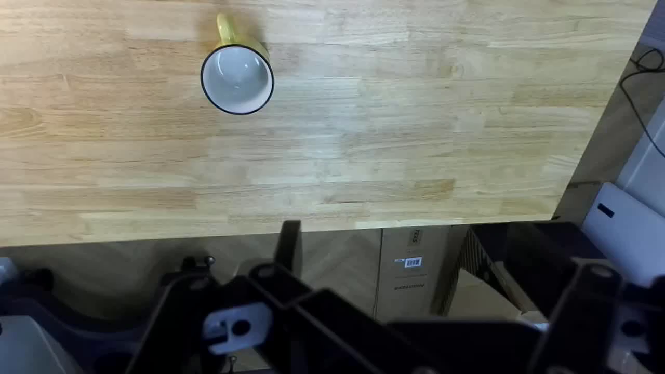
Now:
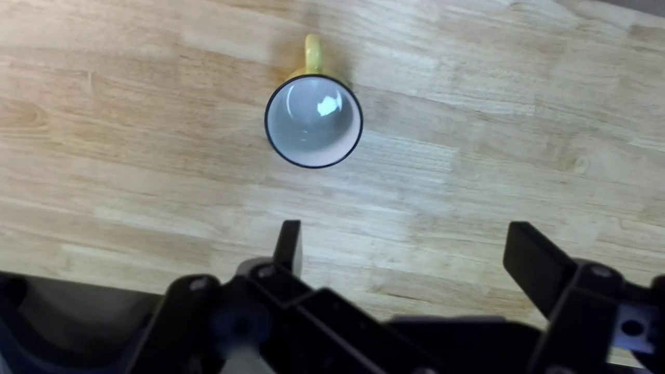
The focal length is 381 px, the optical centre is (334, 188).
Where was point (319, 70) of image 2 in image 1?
[231, 41]
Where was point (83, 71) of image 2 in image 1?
[59, 74]
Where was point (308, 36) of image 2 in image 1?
[218, 16]
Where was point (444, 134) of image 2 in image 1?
[346, 68]
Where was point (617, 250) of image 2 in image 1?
[504, 131]
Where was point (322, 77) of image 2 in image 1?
[235, 45]
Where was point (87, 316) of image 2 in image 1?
[111, 290]
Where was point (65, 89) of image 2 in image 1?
[48, 91]
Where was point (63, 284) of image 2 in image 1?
[83, 267]
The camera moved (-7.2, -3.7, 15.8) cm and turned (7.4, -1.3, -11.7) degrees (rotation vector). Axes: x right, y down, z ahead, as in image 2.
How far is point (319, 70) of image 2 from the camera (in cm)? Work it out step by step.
In image 1: (231, 41)
Lens distortion: small
Corrected for the turn = (231, 41) rotated by (-7.4, 1.3, 11.7) degrees = (270, 80)
Parallax in x = 270 - 319 = -49 px
Pixels from centre = 270 - 334 = -64 px
Depth = (focal length * move right - pixels from centre * move ahead) / parallax = (381 * (-7.2) - (-64) * 15.8) / (-49) = (-2743.2 - (-1011.2)) / (-49) = -1732 / (-49) = 35.3 cm
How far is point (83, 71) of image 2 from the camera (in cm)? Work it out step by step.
In image 1: (59, 74)
Lens distortion: small
Corrected for the turn = (59, 74) rotated by (-7.4, 1.3, 11.7) degrees = (104, 78)
Parallax in x = 104 - 83 = 21 px
Pixels from centre = 104 - 334 = -230 px
Depth = (focal length * move right - pixels from centre * move ahead) / parallax = (381 * (-7.2) - (-230) * 15.8) / 21 = (-2743.2 - (-3634)) / 21 = 890.8 / 21 = 42.4 cm
